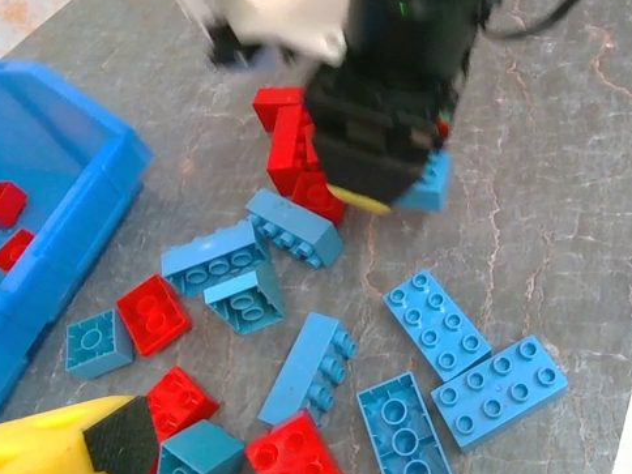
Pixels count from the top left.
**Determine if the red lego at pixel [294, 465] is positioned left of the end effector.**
yep

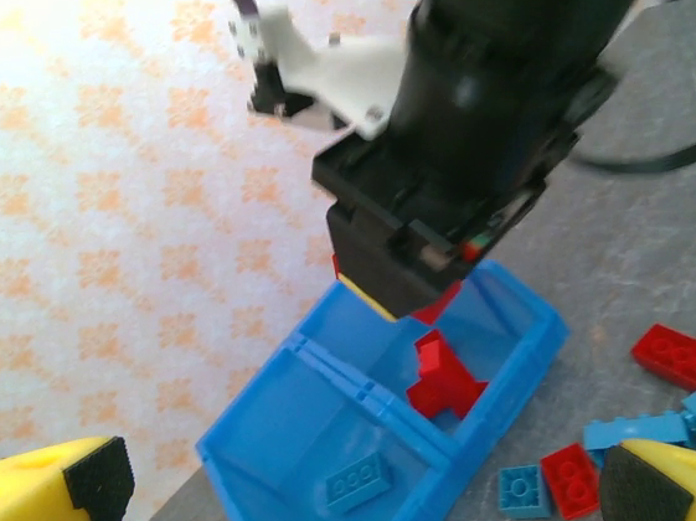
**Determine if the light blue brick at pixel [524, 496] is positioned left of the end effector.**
nope

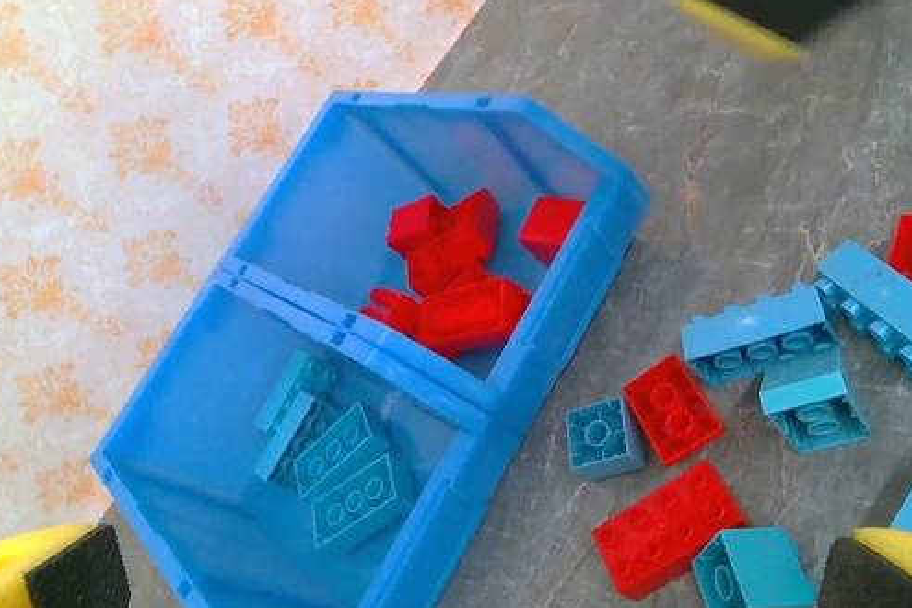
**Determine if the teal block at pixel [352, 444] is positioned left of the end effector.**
yep

